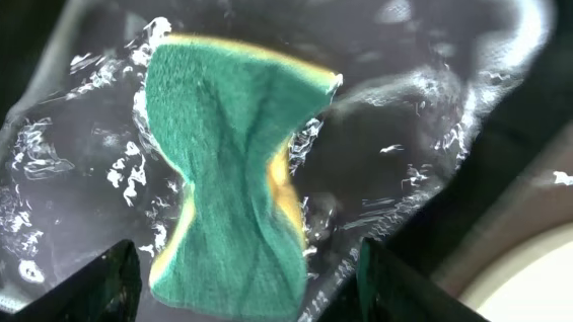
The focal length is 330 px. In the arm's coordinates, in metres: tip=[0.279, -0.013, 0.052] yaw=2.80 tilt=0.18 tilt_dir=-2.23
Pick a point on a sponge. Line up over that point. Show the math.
Sponge: at (228, 160)
Spot straight below the gripper: (242, 205)
Gap right in the image ≈ -0.004 m
Gap up in the image ≈ 0.019 m
Image right, in the arm's axes = (cos(yaw), sin(yaw)) = (cos(2.80), sin(2.80)) = (-0.942, 0.335)
Image up, in the arm's axes = (-sin(yaw), cos(yaw)) = (-0.335, -0.942)
Move = gap right · image right + gap up · image up = -0.004 · (-0.942, 0.335) + 0.019 · (-0.335, -0.942) = (-0.003, -0.019) m
New position = tip + move = (0.279, -0.013) + (-0.003, -0.019) = (0.276, -0.032) m
Distance to move = √((-0.003)² + (-0.019)²) = 0.019 m
Lined up to begin with (within 0.02 m)? 0.019 < 0.02, so yes
